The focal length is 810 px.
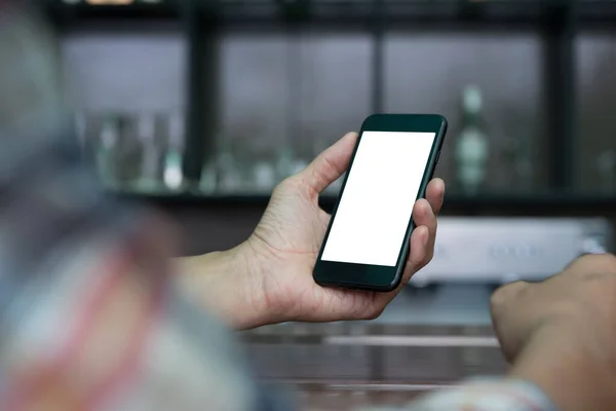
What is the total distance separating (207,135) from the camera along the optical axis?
2.64 m

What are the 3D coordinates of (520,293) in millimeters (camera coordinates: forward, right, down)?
(522, 136, 56)

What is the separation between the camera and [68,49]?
270 cm

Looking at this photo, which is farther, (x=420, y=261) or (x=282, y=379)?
(x=420, y=261)

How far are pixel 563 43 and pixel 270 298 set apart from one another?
6.64 ft

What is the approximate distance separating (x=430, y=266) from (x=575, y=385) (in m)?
1.94

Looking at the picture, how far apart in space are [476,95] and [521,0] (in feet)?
1.03

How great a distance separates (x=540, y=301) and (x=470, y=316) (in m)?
1.98

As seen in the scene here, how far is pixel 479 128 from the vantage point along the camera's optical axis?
8.39ft

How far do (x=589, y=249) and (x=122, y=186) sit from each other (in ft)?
4.46

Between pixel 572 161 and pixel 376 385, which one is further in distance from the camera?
pixel 572 161

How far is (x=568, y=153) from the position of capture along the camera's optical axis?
7.93ft

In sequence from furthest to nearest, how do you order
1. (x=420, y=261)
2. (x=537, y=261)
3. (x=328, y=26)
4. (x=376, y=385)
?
(x=328, y=26), (x=537, y=261), (x=420, y=261), (x=376, y=385)

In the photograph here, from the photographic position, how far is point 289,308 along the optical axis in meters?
0.80

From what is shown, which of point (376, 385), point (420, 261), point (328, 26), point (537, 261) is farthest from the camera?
point (328, 26)

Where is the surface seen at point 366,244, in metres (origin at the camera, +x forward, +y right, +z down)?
(0.79, 0.06, 0.04)

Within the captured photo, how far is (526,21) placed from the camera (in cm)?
263

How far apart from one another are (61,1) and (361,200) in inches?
79.1

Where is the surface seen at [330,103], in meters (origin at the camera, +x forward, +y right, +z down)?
(2.67, 0.07, -0.34)

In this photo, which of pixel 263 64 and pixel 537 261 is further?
pixel 263 64

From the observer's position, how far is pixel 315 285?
2.61 feet

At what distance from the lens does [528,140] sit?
8.41 ft

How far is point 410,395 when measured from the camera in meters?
0.49
